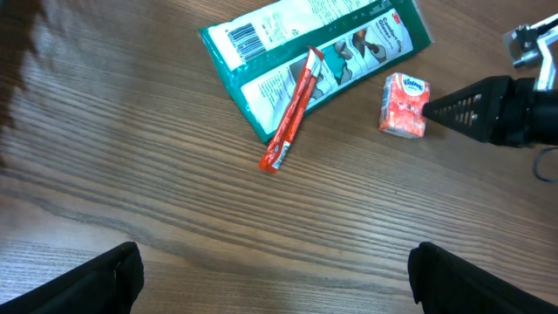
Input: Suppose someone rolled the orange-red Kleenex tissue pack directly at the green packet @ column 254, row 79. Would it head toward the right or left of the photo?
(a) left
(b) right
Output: a
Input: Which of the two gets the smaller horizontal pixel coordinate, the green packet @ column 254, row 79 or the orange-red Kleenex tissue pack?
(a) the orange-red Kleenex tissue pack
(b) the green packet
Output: b
